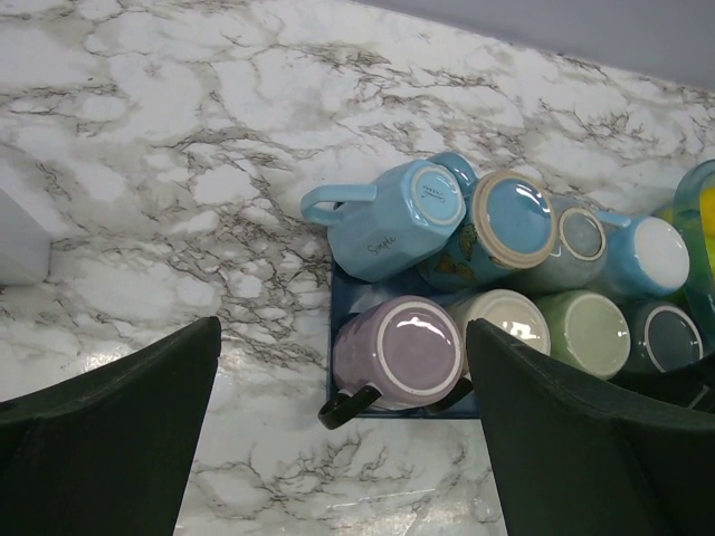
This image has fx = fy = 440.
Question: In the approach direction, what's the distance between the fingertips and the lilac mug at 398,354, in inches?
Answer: about 3.1 inches

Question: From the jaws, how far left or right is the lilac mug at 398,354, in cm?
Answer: right: 3.4 centimetres

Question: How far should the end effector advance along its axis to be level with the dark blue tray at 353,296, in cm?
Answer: about 16.7 centimetres

